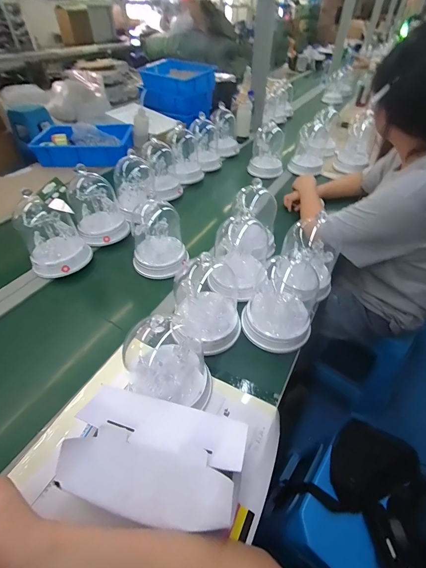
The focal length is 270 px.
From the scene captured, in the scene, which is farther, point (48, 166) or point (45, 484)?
point (48, 166)

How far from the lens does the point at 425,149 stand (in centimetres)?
63.6

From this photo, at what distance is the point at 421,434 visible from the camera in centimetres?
120.8

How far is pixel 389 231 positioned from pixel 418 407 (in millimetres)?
1076

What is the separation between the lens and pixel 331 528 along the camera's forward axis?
56.7 cm

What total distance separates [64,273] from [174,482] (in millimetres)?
600

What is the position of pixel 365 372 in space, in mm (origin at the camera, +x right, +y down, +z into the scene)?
(592, 345, 1048)

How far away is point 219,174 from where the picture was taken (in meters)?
1.268

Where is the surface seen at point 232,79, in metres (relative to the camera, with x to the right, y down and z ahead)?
(0.122, -1.295, 1.784)

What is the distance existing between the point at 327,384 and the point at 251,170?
996 mm

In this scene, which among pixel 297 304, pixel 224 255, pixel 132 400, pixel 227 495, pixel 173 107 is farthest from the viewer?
pixel 173 107

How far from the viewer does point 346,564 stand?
1.718ft

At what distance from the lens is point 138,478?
1.100ft

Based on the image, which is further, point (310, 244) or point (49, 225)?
point (49, 225)

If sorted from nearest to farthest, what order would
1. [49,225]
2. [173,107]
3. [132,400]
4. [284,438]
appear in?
[132,400] < [49,225] < [284,438] < [173,107]

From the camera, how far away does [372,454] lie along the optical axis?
64.9cm

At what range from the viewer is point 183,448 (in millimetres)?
343

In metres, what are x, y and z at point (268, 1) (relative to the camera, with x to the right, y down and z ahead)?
(0.235, -1.183, 1.190)

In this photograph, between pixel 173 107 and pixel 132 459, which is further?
pixel 173 107

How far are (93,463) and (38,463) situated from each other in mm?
151

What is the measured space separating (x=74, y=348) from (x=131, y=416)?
381mm

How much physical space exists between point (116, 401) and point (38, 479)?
173mm

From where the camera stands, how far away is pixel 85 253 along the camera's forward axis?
0.759 meters
